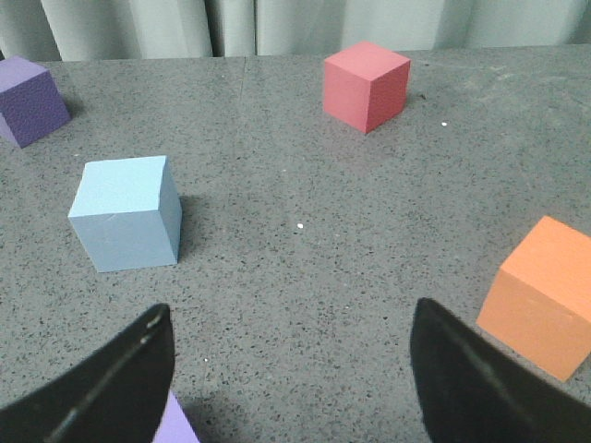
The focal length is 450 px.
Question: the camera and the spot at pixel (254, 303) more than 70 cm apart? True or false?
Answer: false

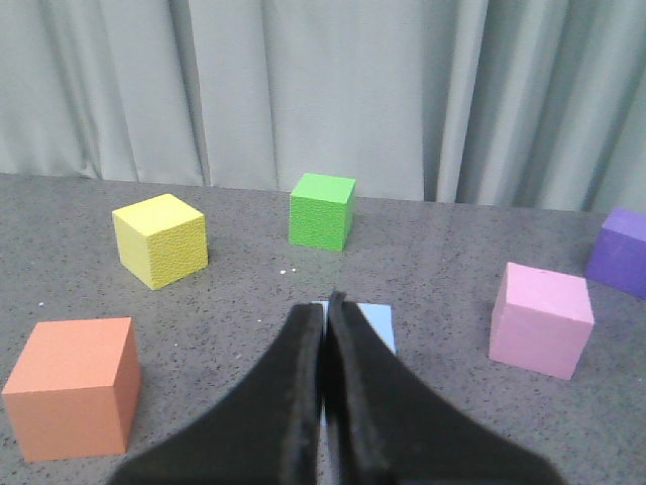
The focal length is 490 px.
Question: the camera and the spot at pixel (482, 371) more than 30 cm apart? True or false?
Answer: true

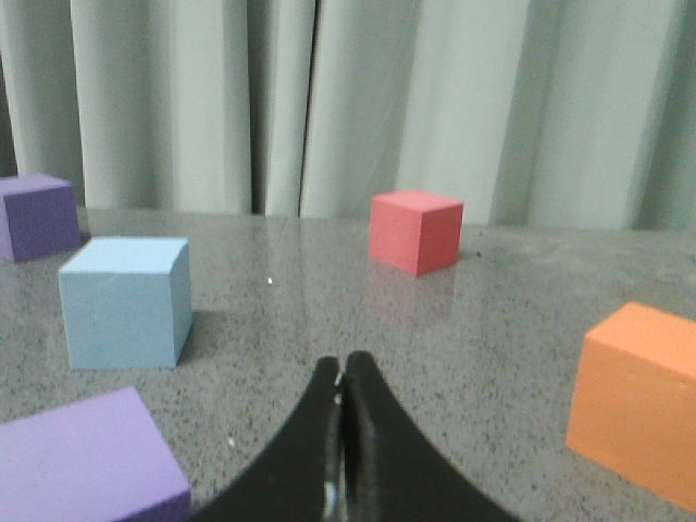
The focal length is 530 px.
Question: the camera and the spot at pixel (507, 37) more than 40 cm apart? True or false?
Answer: true

